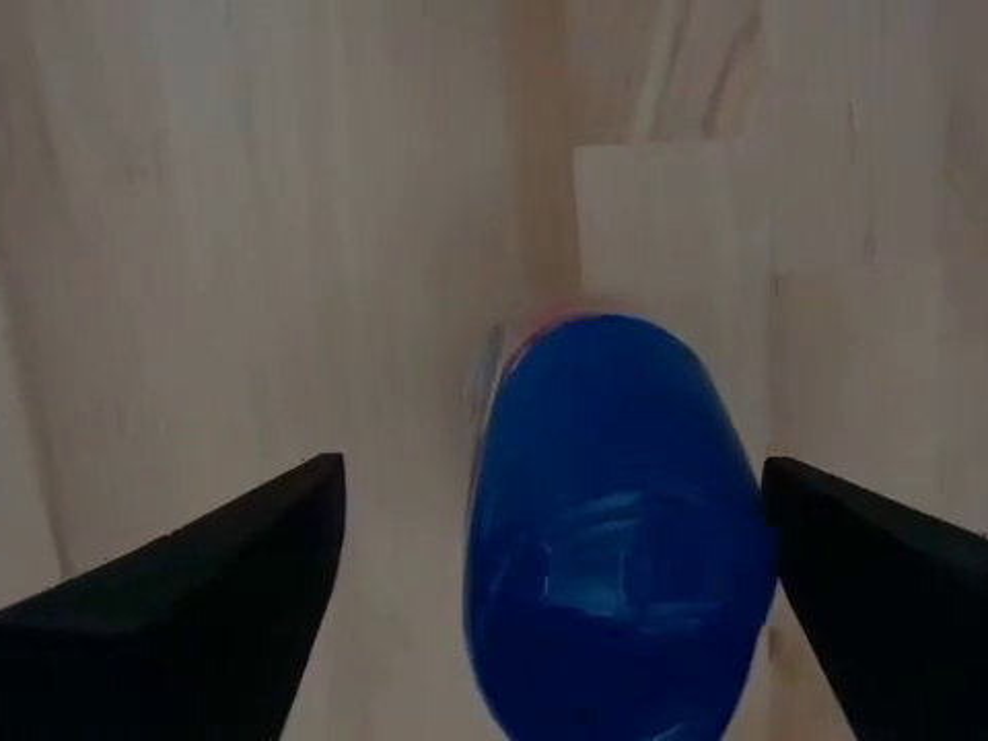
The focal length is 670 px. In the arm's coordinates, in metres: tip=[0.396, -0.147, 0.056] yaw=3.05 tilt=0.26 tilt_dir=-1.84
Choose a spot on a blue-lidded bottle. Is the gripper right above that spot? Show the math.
Blue-lidded bottle: at (616, 523)
Spot straight below the gripper: (568, 492)
Error right in the image ≈ 0.002 m
Error up in the image ≈ 0.004 m
Image right, in the arm's axes = (cos(yaw), sin(yaw)) = (cos(3.05), sin(3.05)) = (-0.996, 0.091)
Image up, in the arm's axes = (-sin(yaw), cos(yaw)) = (-0.091, -0.996)
Move = error right × image right + error up × image up = 0.002 × (-0.996, 0.091) + 0.004 × (-0.091, -0.996) = (-0.002, -0.004) m
New position = tip + move = (0.396, -0.147) + (-0.002, -0.004) = (0.394, -0.151) m
Length of the move = √((-0.002)² + (-0.004)²) = 0.004 m
Lined up (within 0.02 m)? 0.004 < 0.02, so yes
